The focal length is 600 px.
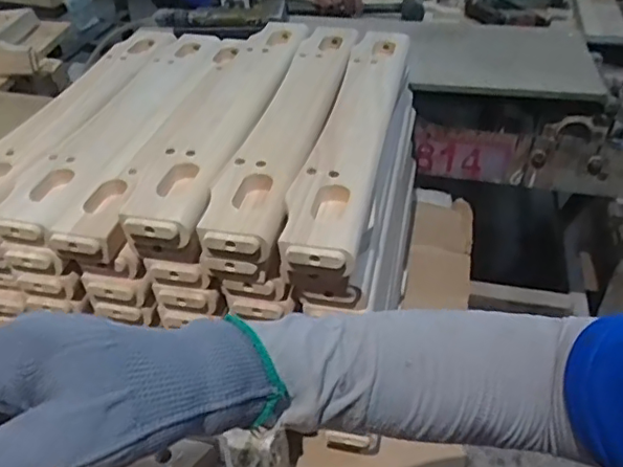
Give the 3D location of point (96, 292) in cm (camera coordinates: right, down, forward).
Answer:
(-21.6, 6.0, 60.3)

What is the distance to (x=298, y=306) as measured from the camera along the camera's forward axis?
1.871 feet

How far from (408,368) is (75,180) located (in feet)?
1.572

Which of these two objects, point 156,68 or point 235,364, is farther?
point 156,68

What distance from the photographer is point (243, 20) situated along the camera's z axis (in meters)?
1.176

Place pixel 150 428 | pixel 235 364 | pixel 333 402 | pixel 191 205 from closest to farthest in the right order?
1. pixel 150 428
2. pixel 235 364
3. pixel 333 402
4. pixel 191 205

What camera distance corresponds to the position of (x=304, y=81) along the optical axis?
2.465ft

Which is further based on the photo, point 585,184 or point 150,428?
point 585,184

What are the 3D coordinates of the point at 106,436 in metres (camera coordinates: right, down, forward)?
(-0.071, 0.070, 0.208)

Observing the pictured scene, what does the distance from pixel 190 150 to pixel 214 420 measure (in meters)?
0.423

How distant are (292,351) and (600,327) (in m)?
0.166

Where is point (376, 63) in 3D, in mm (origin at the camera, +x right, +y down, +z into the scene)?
(85, -222, 780)

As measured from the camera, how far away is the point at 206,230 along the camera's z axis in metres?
0.515

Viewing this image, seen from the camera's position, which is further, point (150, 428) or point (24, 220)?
point (24, 220)

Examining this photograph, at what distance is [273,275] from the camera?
545mm

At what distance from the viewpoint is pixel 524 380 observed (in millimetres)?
302

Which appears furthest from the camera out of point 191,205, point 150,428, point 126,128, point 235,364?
point 126,128

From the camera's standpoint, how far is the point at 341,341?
0.885ft

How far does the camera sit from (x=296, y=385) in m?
0.255

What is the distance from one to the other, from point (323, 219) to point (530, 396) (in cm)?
26.8

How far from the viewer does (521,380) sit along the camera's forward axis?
11.89 inches

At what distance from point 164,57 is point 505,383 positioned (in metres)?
0.775

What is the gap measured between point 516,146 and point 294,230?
71.4 cm
